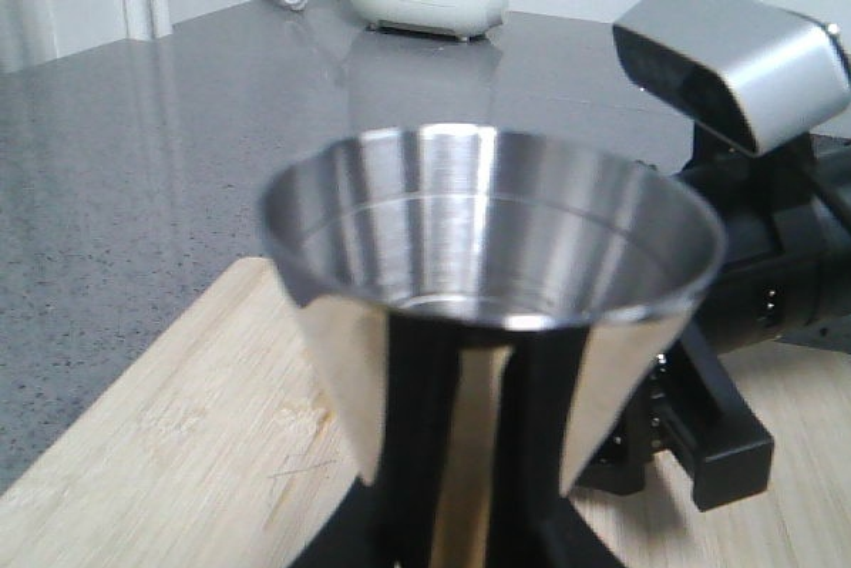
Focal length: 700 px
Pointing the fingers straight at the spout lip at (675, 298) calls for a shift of 20mm right and 50mm up.
